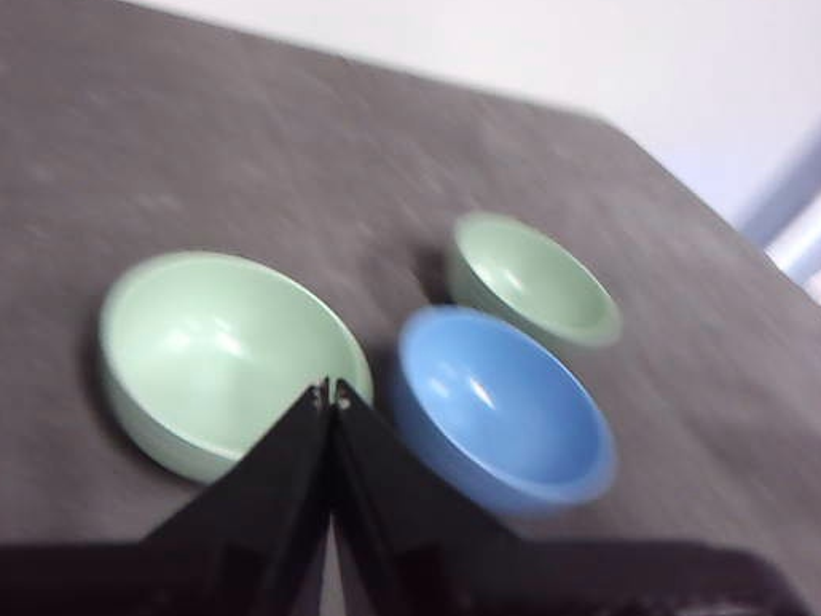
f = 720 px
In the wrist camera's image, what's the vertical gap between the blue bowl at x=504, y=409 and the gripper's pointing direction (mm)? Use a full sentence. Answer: Relative to where the jaws point in the wrist view, the blue bowl at x=504, y=409 is 193 mm down.
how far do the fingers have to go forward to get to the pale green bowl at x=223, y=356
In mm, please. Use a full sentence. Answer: In the gripper's forward direction, the gap from the tips to the pale green bowl at x=223, y=356 measures 259 mm.
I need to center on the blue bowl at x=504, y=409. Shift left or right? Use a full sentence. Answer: Measured against the claw, the blue bowl at x=504, y=409 lies right.
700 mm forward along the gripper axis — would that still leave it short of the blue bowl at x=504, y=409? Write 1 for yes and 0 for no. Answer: 0
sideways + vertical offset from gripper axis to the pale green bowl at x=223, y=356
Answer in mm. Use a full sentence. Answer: The alignment correction needed for the pale green bowl at x=223, y=356 in gripper coordinates is 61 mm left and 130 mm down.
